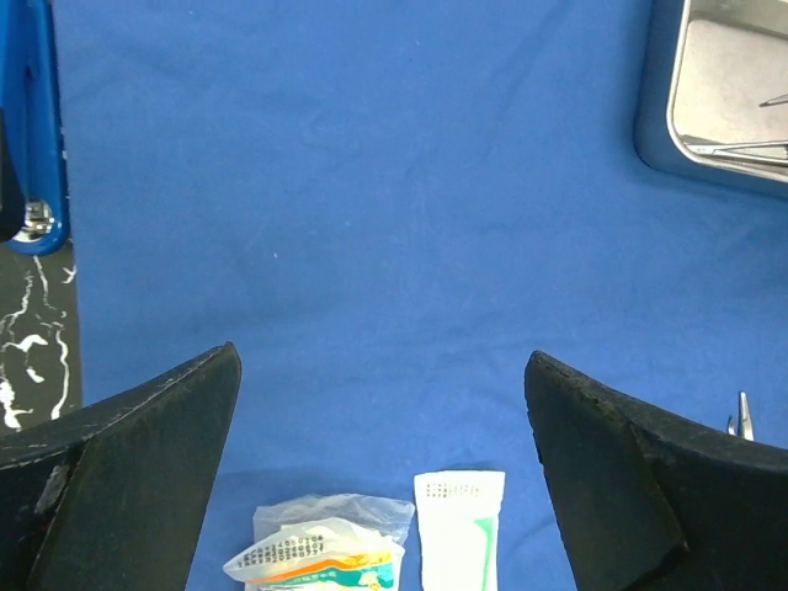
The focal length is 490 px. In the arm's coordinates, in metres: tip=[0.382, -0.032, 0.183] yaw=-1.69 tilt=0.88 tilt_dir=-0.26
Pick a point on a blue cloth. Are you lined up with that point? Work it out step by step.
Blue cloth: at (398, 197)
Spot straight below the gripper: (342, 327)
Error right in the picture: about 0.035 m
Error up in the picture: about 0.084 m
Picture right, in the arm's axes = (cos(yaw), sin(yaw)) = (cos(-1.69), sin(-1.69)) = (-0.119, -0.993)
Picture up, in the arm's axes = (-sin(yaw), cos(yaw)) = (0.993, -0.119)
Move = error right * picture right + error up * picture up = 0.035 * (-0.119, -0.993) + 0.084 * (0.993, -0.119) = (0.079, -0.045) m
New position = tip + move = (0.382, -0.032) + (0.079, -0.045) = (0.461, -0.077) m
Distance to move = sqrt(0.079^2 + (-0.045)^2) = 0.091 m
Lined up (within 0.02 m)? 0.091 >= 0.02, so no
